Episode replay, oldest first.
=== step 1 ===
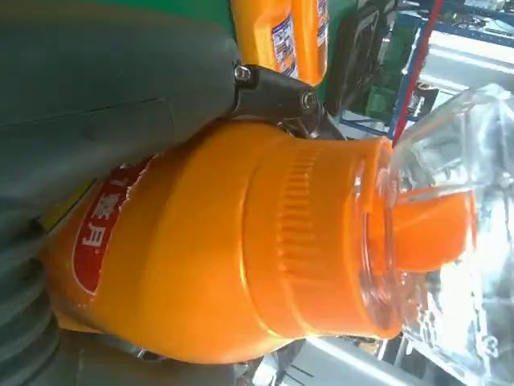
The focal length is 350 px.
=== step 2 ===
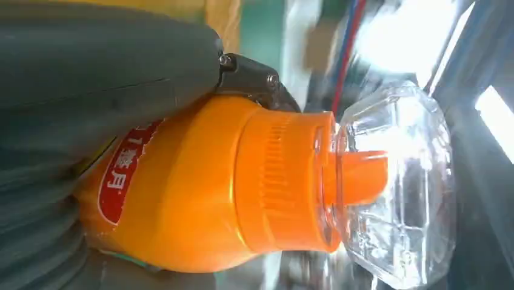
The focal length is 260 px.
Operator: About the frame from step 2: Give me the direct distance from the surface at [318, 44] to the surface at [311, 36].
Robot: 1.7 in
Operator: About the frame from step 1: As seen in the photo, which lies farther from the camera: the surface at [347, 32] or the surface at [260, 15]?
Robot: The surface at [347, 32]
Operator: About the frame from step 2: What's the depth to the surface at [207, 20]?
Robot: 17.4 in
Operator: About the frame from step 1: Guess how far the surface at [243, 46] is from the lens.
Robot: 16.0 in
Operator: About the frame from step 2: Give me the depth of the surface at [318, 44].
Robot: 42.5 in
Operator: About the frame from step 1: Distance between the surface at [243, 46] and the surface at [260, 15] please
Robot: 1.7 in
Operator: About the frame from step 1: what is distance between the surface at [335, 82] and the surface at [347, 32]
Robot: 4.5 in
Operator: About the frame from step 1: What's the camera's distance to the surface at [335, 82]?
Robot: 32.4 in
